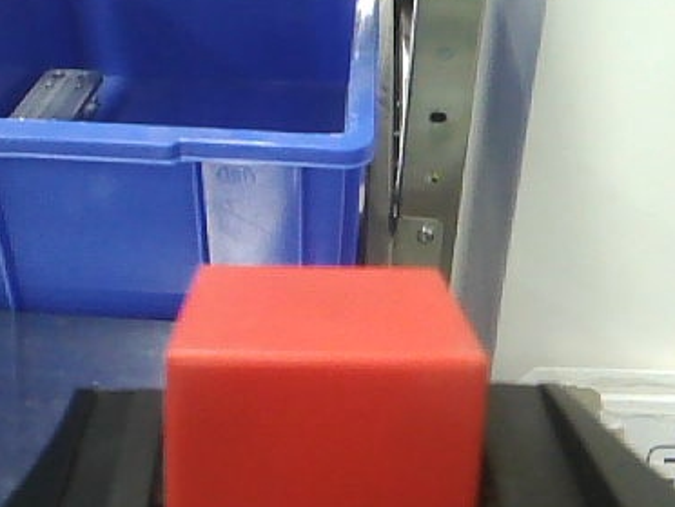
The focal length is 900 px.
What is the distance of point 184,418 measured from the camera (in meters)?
0.088

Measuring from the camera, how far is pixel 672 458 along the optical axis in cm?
89.6

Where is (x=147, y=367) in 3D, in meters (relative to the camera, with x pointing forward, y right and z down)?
(0.560, -0.117, 0.070)

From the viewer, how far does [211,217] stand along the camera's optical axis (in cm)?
57.3

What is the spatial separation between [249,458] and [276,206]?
1.563 feet

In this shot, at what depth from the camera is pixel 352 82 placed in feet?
1.979

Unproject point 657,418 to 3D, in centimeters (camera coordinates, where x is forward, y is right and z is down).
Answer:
(87.8, 30.0, 15.5)

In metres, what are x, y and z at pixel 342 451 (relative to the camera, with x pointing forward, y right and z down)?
(0.092, 0.000, 0.020)

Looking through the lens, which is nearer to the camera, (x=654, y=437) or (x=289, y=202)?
(x=289, y=202)

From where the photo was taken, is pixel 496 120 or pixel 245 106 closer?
pixel 496 120

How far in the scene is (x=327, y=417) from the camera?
0.293 ft

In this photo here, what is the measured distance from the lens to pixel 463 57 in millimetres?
658

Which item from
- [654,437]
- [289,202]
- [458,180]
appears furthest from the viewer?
[654,437]

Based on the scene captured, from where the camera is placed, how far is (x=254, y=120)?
0.937 metres

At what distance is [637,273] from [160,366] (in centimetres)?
45.7

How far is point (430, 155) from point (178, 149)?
0.227m

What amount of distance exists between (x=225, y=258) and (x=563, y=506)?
1.653 ft

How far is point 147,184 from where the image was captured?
558 millimetres

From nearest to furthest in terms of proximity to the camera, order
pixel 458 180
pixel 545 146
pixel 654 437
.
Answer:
1. pixel 458 180
2. pixel 545 146
3. pixel 654 437

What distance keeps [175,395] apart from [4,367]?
1.657ft

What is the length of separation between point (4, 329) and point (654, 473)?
1.817 ft

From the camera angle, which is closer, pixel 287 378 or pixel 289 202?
pixel 287 378

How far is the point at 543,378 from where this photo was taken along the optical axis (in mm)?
866
